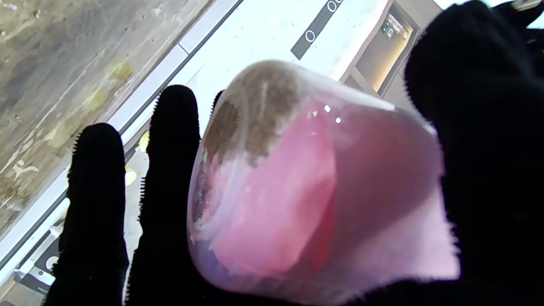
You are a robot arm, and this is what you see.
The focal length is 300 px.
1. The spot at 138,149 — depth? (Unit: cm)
about 52.5 cm
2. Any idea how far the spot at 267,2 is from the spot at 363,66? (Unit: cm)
about 32.7 cm
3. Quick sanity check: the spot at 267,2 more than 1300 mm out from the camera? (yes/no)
no
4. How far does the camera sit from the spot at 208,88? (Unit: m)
about 0.604 m
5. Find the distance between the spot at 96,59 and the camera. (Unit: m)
about 0.236 m
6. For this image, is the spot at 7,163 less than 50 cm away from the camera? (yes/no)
yes
